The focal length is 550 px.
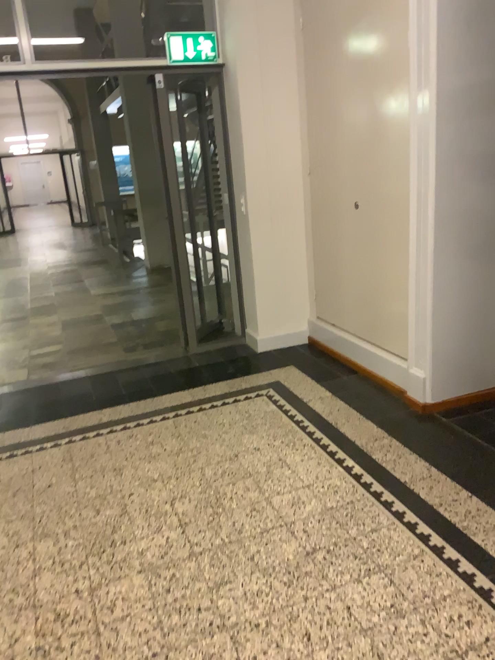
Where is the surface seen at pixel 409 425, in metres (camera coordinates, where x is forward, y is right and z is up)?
(3.02, 0.90, -0.57)

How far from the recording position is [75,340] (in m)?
4.94

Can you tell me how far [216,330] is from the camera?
482 centimetres

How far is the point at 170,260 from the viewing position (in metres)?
4.36

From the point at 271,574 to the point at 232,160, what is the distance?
2.98 meters

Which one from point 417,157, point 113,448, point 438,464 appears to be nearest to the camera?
point 438,464

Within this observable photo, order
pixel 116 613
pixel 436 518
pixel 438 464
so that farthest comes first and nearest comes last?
pixel 438 464 > pixel 436 518 > pixel 116 613

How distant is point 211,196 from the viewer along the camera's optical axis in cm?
489

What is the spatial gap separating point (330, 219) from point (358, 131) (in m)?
0.72

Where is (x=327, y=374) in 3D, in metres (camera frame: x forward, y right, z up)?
(3.86, 0.57, -0.36)

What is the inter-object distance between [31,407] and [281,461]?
188 cm

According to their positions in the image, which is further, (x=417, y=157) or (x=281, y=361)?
(x=281, y=361)

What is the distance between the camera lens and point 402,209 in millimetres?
3057

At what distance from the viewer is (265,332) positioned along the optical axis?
4.41 m

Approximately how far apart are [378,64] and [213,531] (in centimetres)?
257

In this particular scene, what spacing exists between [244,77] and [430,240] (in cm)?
183

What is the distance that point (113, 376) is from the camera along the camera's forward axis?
4129mm

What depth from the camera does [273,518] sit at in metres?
2.35

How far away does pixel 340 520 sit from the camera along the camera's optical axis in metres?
2.30

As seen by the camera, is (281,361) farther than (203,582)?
Yes

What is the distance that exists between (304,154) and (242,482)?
8.38ft

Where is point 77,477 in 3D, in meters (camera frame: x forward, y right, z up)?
(2.80, -0.86, -0.79)

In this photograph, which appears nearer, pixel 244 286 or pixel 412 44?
pixel 412 44
